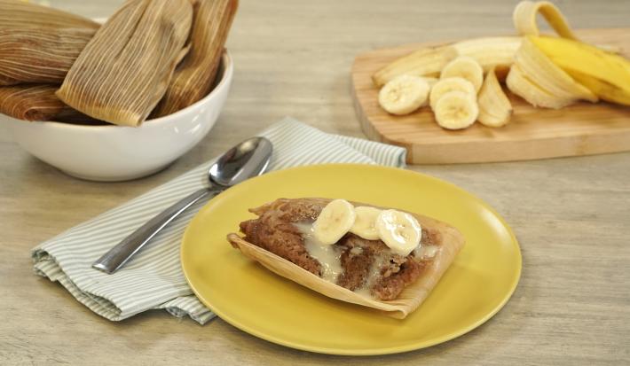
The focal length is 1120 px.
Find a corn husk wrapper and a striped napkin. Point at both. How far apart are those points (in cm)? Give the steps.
Corn husk wrapper: pixel (351, 297), depth ≈ 69.2 cm
Striped napkin: pixel (162, 251), depth ≈ 77.7 cm
Offset across the image ≈ 13.1 cm
Depth offset = 77.7 - 69.2 = 8.5 cm
Straight-line distance = sqrt(offset across the image^2 + depth offset^2) = sqrt(13.1^2 + 8.5^2) = 15.6 cm
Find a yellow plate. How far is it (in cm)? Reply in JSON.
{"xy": [341, 318], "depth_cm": 70.0}
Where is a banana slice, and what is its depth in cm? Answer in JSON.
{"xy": [404, 95], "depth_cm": 95.1}
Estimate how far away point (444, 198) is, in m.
0.80
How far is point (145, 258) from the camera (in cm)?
77.0
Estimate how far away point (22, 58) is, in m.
0.81
